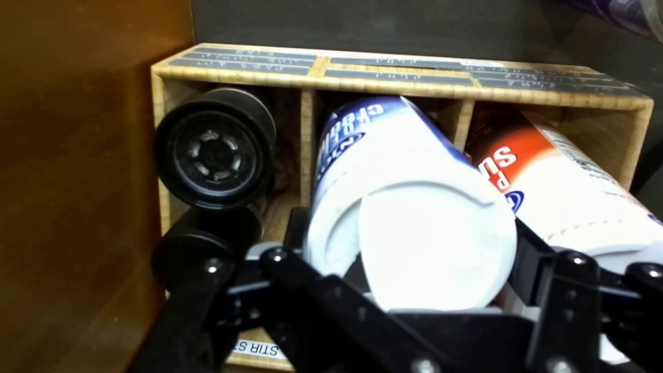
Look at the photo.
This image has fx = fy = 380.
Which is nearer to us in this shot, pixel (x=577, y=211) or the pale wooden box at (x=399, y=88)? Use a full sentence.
For pixel (x=577, y=211) versus the pale wooden box at (x=399, y=88), closer to the camera is pixel (x=577, y=211).
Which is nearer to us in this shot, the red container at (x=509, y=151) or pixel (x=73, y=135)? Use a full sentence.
For the red container at (x=509, y=151) versus pixel (x=73, y=135), closer to the camera is pixel (x=73, y=135).
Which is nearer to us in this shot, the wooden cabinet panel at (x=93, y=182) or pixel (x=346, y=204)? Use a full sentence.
For the wooden cabinet panel at (x=93, y=182) versus pixel (x=346, y=204), closer to the camera is pixel (x=346, y=204).
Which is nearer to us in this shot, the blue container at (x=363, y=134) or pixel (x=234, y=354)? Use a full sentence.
For the blue container at (x=363, y=134) versus pixel (x=234, y=354), closer to the camera is the blue container at (x=363, y=134).
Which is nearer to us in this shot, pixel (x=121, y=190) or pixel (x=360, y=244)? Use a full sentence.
For pixel (x=121, y=190) versus pixel (x=360, y=244), closer to the camera is pixel (x=360, y=244).
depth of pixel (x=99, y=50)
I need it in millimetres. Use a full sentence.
The estimated depth of pixel (x=99, y=50) from the camera is 201 mm.
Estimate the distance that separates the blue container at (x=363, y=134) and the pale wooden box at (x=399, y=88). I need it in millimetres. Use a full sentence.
The direct distance between the blue container at (x=363, y=134) and the pale wooden box at (x=399, y=88) works out to 71 mm.
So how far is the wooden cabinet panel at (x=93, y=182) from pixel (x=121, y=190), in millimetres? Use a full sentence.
A string stretched from the wooden cabinet panel at (x=93, y=182) to pixel (x=121, y=190) would measure 27 mm.
